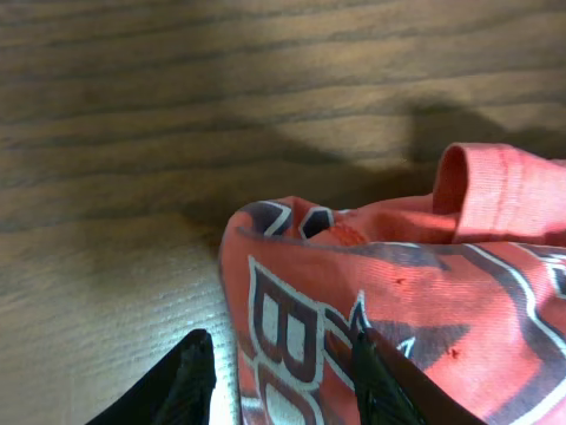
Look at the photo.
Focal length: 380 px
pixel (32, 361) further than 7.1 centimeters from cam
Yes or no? yes
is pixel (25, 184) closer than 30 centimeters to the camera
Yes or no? yes
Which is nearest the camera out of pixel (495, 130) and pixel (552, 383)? pixel (552, 383)
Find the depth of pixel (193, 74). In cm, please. 14.0 centimeters
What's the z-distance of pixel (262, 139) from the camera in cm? 14.7 centimeters
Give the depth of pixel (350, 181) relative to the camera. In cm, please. 15.6 centimeters
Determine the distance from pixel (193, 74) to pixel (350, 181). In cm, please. 7.3 centimeters
